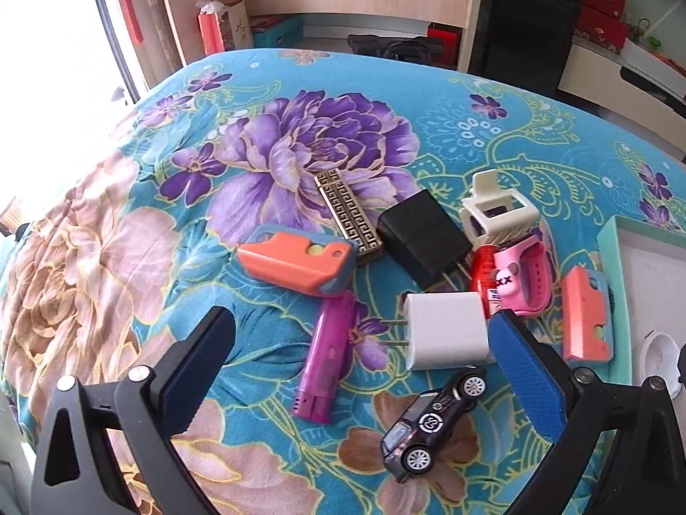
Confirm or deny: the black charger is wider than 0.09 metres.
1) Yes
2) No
2
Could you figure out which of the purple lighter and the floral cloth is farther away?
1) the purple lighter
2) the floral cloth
2
